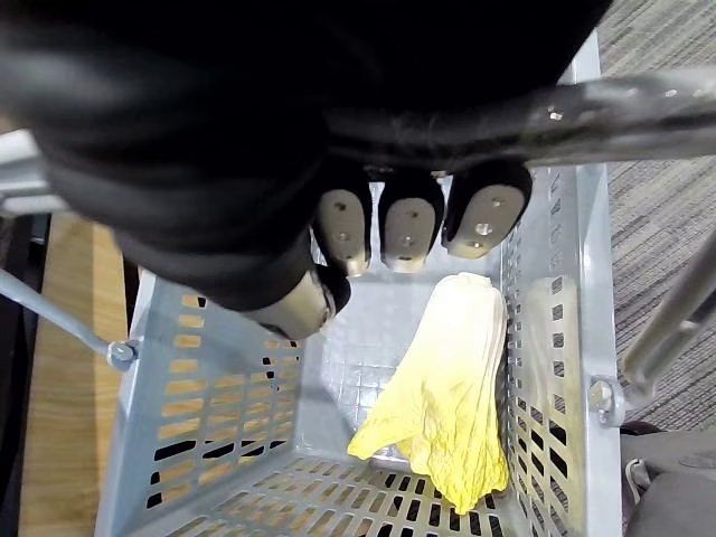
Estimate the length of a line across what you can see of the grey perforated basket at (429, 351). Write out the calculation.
True span ≈ 24.6 cm
Edge pixels: (140, 351), (613, 351)
Apparent span = 613 − 140 = 473 px
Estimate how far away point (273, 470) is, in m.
0.300
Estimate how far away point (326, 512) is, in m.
0.240
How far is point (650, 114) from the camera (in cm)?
5.3
